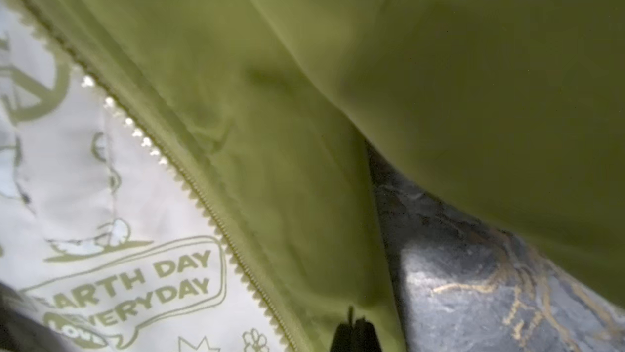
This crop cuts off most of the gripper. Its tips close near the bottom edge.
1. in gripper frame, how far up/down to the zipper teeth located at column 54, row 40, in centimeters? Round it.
7cm up
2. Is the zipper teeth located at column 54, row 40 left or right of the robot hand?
left
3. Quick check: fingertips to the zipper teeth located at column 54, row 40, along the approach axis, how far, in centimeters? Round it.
approximately 2cm
